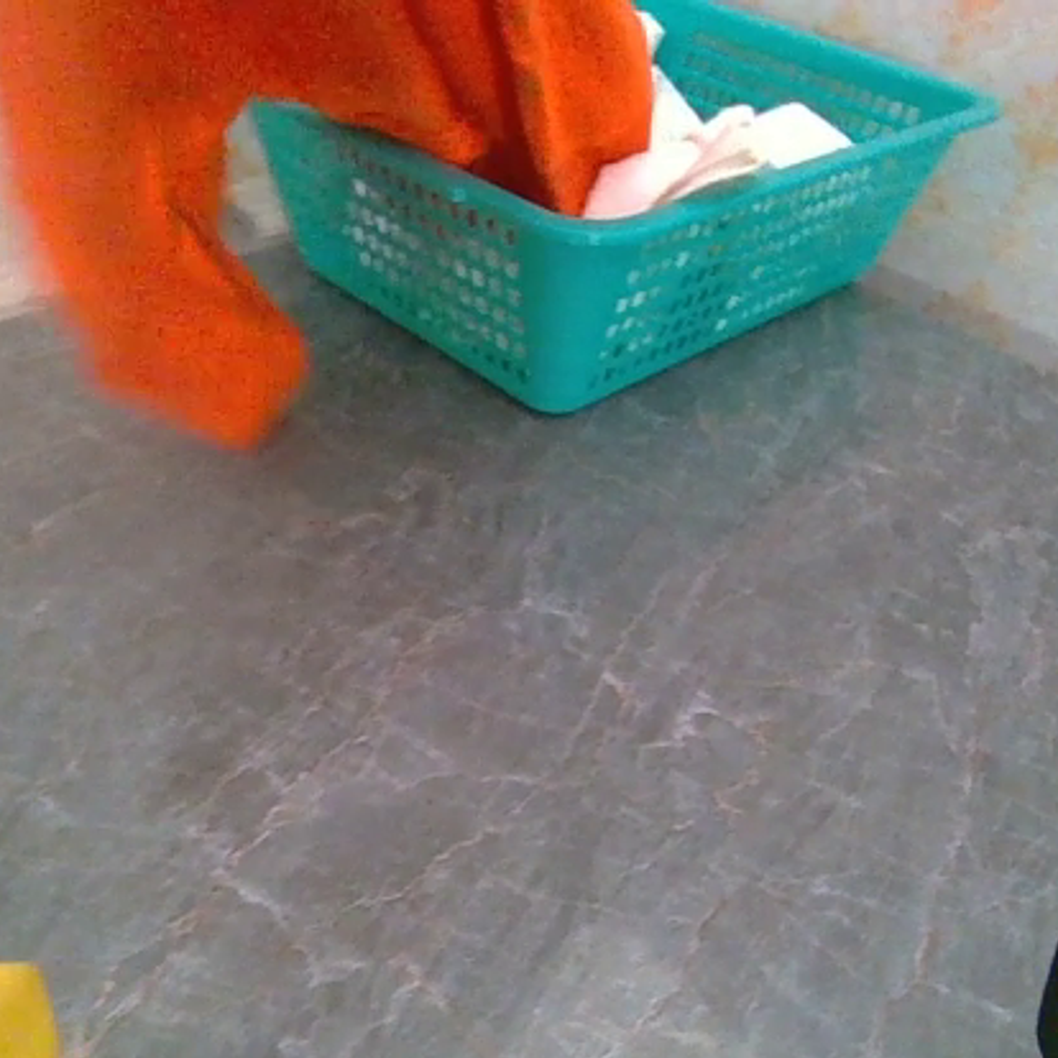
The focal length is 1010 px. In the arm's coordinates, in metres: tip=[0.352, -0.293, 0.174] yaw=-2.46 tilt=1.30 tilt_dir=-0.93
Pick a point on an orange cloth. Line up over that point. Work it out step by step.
Orange cloth: at (121, 95)
Spot straight below the gripper: below the image
Offset right in the image ~ -0.121 m
Offset up in the image ~ 0.265 m
Image right, in the arm's axes = (cos(yaw), sin(yaw)) = (cos(-2.46), sin(-2.46)) = (-0.777, -0.630)
Image up, in the arm's axes = (-sin(yaw), cos(yaw)) = (0.630, -0.777)
Move = offset right * image right + offset up * image up = -0.121 * (-0.777, -0.630) + 0.265 * (0.630, -0.777) = (0.261, -0.130) m
Goal = tip + move = (0.352, -0.293) + (0.261, -0.130) = (0.613, -0.423) m
Distance to move = sqrt(0.261**2 + (-0.130)**2) = 0.292 m
Already lined up (within 0.02 m)? 0.292 >= 0.02, so no
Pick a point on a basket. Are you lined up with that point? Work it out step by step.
Basket: at (563, 307)
Spot straight below the gripper: below the image
Offset right in the image ~ 0.019 m
Offset up in the image ~ 0.335 m
Image right, in the arm's axes = (cos(yaw), sin(yaw)) = (cos(-2.46), sin(-2.46)) = (-0.777, -0.630)
Image up, in the arm's axes = (-sin(yaw), cos(yaw)) = (0.630, -0.777)
Move = offset right * image right + offset up * image up = 0.019 * (-0.777, -0.630) + 0.335 * (0.630, -0.777) = (0.196, -0.272) m
Goal = tip + move = (0.352, -0.293) + (0.196, -0.272) = (0.548, -0.565) m
Distance to move = sqrt(0.196**2 + (-0.272)**2) = 0.335 m
Lined up (within 0.02 m)? 0.335 >= 0.02, so no
